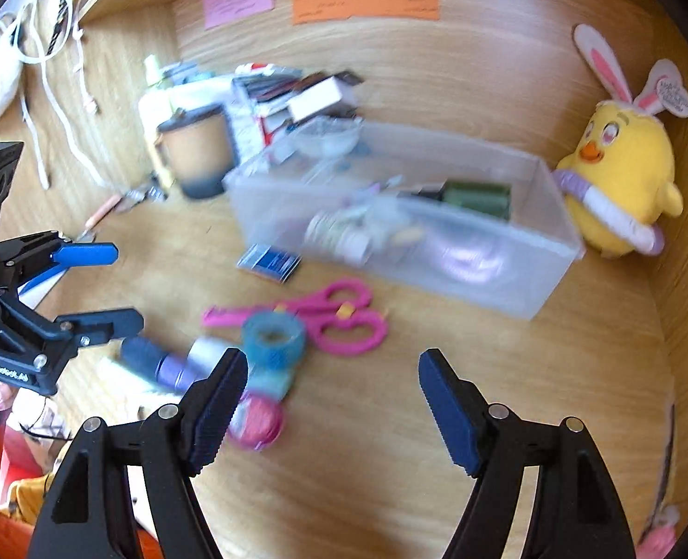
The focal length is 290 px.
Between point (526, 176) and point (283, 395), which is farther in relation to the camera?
point (526, 176)

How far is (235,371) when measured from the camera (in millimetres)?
93

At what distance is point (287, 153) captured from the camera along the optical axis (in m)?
0.26

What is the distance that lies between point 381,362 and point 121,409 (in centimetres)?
19.0

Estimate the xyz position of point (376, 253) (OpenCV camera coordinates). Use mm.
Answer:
(23, -19, 206)

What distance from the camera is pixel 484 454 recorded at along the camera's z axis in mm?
58

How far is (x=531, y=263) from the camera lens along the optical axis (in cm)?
15.2

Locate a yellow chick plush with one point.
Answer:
[620,177]

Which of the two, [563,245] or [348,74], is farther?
[348,74]

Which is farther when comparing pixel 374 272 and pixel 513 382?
pixel 374 272

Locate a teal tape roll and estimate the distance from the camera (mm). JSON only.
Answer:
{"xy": [274, 337], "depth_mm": 164}

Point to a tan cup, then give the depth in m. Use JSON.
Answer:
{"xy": [195, 154], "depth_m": 0.285}

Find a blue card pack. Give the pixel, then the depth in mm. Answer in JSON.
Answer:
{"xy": [269, 261], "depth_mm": 234}

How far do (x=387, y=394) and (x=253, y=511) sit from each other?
4.08 inches

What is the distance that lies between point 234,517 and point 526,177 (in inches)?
14.52

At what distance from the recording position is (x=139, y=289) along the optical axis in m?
0.23

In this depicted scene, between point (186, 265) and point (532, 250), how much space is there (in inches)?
11.23

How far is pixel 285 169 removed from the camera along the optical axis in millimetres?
264

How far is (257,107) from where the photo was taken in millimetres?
309

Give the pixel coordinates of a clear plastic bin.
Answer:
(536,275)

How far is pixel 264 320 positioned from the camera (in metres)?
0.17

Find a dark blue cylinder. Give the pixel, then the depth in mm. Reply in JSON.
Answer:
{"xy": [151, 358], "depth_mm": 149}

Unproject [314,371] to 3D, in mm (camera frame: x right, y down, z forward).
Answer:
(-18, 57, 171)
